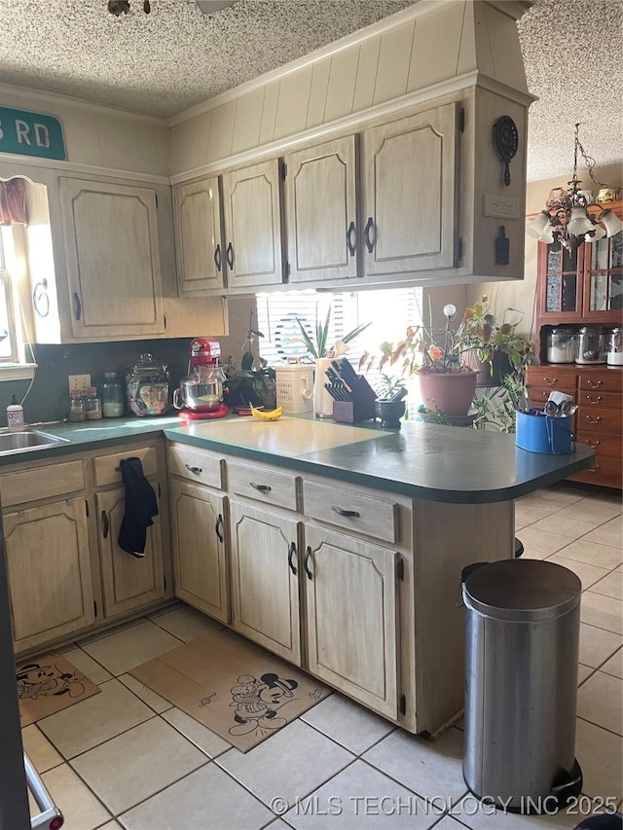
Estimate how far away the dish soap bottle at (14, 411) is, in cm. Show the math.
Edges: (13, 395), (16, 430)
True span ~ 17.0 cm
Span in the image = sqrt((16 - 13)**2 + (430 - 395)**2) = 35 px
Focal length ~ 630 px
Depth = focal length * true span / span in the image = 630 * 17.0 / 35 = 306.0 cm
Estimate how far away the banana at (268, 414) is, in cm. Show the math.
Edges: (251, 414), (283, 414)
True span ~ 16.0 cm
Span in the image = 283 - 251 = 32 px
Depth = focal length * true span / span in the image = 630 * 16.0 / 32 = 315.0 cm
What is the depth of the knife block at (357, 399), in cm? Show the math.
Edges: (360, 375), (360, 424)
True span ~ 22.4 cm
Span in the image = 424 - 375 = 49 px
Depth = focal length * true span / span in the image = 630 * 22.4 / 49 = 288.0 cm
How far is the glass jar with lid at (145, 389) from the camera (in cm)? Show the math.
Edges: (147, 353), (147, 416)
True span ~ 33.1 cm
Span in the image = 416 - 353 = 63 px
Depth = focal length * true span / span in the image = 630 * 33.1 / 63 = 331.0 cm
